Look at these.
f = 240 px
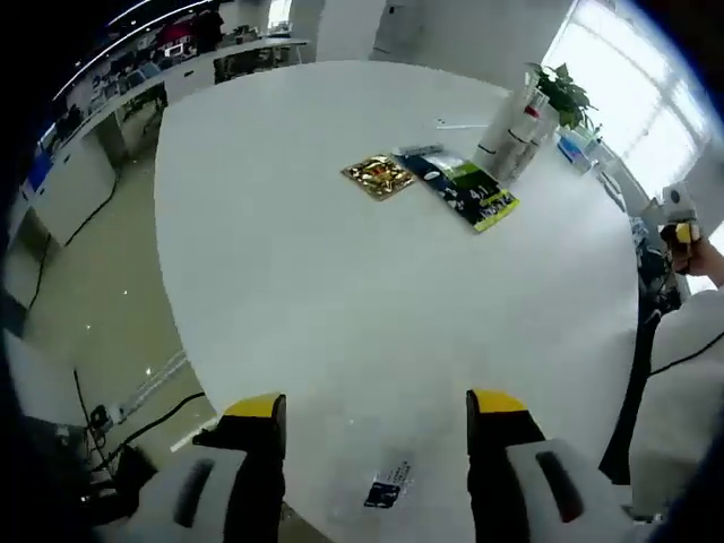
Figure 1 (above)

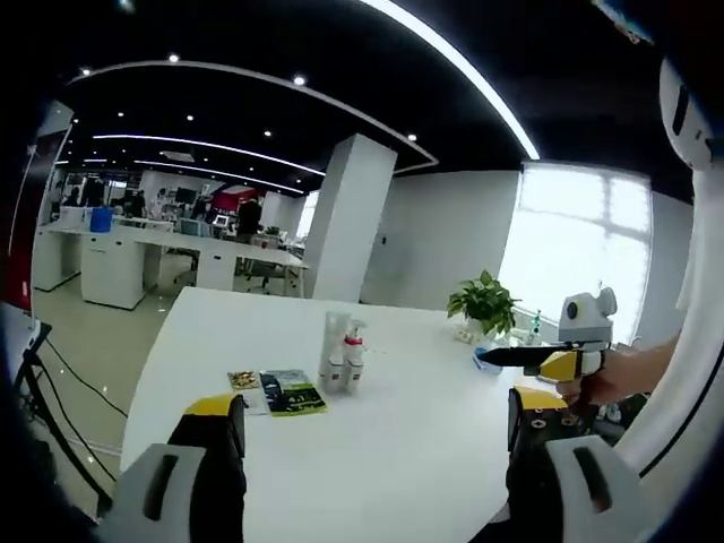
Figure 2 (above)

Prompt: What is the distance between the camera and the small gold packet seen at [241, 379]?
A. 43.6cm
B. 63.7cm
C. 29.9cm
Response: A. 43.6cm

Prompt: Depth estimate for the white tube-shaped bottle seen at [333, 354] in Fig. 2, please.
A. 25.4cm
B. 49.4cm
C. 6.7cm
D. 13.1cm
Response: B. 49.4cm

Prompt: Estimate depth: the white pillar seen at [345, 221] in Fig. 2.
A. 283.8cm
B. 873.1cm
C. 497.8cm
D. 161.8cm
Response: A. 283.8cm

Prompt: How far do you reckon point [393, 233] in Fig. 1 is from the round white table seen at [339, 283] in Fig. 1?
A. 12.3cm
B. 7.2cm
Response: B. 7.2cm

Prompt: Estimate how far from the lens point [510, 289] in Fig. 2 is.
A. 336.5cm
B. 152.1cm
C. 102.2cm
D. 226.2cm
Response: D. 226.2cm

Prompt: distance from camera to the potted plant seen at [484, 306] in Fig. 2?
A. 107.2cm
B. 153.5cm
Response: A. 107.2cm

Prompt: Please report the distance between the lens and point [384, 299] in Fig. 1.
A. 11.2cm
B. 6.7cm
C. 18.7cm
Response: C. 18.7cm

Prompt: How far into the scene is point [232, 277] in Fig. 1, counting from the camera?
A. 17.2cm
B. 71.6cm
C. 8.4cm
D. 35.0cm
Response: A. 17.2cm

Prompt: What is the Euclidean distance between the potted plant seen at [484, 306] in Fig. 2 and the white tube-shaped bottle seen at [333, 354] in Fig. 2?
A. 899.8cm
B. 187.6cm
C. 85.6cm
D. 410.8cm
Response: C. 85.6cm

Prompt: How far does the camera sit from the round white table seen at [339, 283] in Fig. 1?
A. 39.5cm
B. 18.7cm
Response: B. 18.7cm

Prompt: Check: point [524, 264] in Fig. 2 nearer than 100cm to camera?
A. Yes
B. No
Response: B. No

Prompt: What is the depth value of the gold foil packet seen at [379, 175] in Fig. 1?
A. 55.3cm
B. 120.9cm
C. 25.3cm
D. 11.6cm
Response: C. 25.3cm

